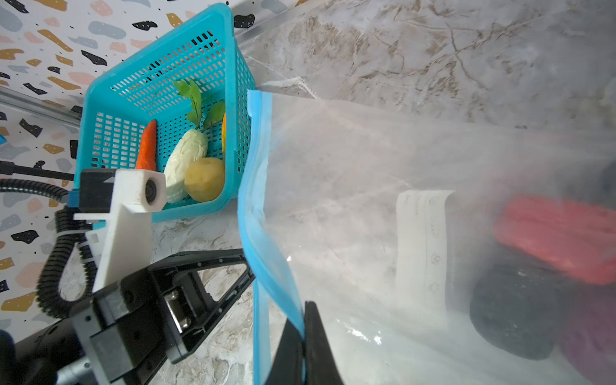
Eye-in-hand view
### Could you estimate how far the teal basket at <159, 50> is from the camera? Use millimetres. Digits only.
328

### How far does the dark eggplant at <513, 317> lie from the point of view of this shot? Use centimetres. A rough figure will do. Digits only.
20

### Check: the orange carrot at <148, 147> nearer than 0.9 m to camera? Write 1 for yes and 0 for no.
1

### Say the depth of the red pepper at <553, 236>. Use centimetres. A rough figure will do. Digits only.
19

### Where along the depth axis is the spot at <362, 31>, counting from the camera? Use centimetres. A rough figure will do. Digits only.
31

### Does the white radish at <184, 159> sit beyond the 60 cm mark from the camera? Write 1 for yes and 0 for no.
0

